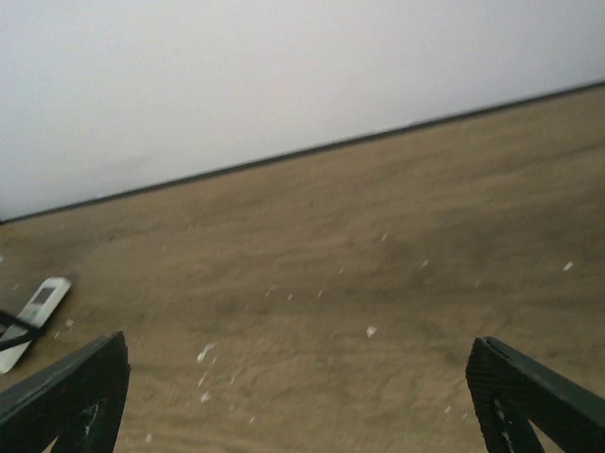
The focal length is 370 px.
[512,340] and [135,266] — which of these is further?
[135,266]

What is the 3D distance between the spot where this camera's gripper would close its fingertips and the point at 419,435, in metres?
0.230

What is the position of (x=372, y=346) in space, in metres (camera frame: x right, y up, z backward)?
(0.064, -0.106, -0.325)

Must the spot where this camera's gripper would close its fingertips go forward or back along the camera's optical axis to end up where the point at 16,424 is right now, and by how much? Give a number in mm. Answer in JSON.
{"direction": "back", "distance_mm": 37}

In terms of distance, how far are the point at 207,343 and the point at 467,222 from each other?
297mm

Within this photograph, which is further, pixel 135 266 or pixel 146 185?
pixel 146 185

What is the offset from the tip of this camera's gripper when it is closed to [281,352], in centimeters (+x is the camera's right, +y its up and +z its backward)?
(-2.0, -8.7, -25.8)

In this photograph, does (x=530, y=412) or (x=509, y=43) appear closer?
(x=530, y=412)

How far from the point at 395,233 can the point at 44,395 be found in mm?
361

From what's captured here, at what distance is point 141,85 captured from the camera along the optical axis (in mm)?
512

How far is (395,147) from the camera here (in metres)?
0.479

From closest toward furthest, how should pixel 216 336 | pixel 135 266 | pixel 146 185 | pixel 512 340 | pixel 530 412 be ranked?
pixel 530 412 < pixel 512 340 < pixel 216 336 < pixel 135 266 < pixel 146 185

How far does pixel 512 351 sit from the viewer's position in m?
0.078

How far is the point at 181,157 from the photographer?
0.608m

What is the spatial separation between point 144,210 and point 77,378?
570mm

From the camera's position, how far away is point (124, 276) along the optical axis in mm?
510

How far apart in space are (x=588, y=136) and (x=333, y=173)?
0.924ft

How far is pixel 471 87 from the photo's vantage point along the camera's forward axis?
46.8 cm

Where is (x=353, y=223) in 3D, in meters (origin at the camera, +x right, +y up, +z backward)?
(0.060, 0.004, -0.424)

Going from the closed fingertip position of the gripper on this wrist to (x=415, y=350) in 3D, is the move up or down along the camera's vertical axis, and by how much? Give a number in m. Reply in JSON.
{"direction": "down", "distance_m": 0.071}

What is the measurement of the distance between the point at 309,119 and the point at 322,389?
364 millimetres

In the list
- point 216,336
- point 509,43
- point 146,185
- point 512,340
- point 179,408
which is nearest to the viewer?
point 512,340

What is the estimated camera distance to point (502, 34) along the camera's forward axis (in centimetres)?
41.7

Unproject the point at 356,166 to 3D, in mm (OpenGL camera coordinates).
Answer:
(73, 78, -482)

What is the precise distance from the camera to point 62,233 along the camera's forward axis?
2.118 ft

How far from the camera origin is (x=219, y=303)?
1.373ft

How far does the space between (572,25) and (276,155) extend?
1.311 feet
